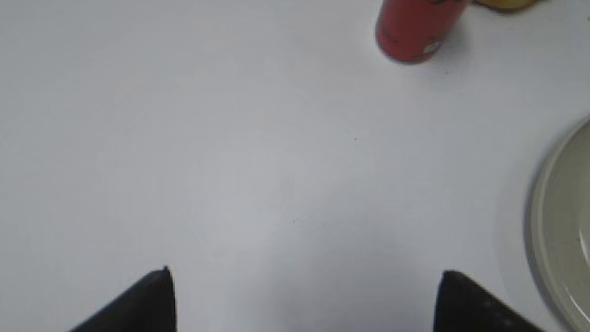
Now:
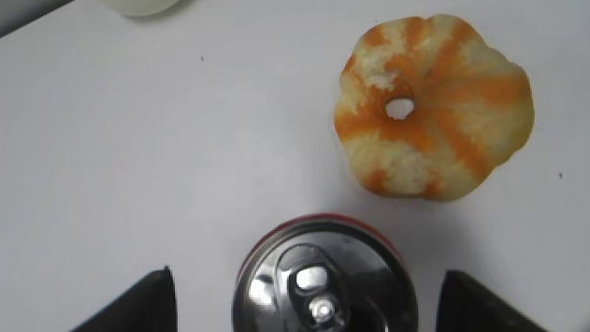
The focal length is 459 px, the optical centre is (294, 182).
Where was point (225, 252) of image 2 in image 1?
[317, 12]
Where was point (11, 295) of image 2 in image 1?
[154, 3]
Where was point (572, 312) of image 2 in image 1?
[559, 108]
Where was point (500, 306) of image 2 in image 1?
on the gripper
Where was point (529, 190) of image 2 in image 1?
[546, 21]
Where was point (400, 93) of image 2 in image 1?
out of view
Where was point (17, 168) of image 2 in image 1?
out of view
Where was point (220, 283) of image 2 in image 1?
[307, 32]
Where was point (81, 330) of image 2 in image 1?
on the gripper
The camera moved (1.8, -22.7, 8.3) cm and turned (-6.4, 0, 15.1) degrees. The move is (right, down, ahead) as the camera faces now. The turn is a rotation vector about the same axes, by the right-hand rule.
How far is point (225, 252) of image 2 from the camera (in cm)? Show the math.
Match in image 1: (317, 12)
Lens distortion: small
Without the rotation = (317, 12) rotated by (6.4, 0, -15.1) degrees = (264, -49)
Disparity in y = -49 - 252 = -301 px
Pixels from centre = -49 - 182 = -231 px
Depth = (focal length · move down - pixels from centre · move ahead) / disparity = (459 · (-22.7) - (-231) · 8.3) / (-301) = (-10419.3 - (-1917.3)) / (-301) = -8502 / (-301) = 28.2 cm
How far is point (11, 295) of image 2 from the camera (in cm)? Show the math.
Match in image 1: (154, 3)
Lens distortion: small
Without the rotation = (154, 3) rotated by (6.4, 0, -15.1) degrees = (97, -13)
Disparity in y = -13 - 295 = -308 px
Pixels from centre = -13 - 182 = -195 px
Depth = (focal length · move down - pixels from centre · move ahead) / disparity = (459 · (-22.7) - (-195) · 8.3) / (-308) = (-10419.3 - (-1618.5)) / (-308) = -8800.8 / (-308) = 28.6 cm
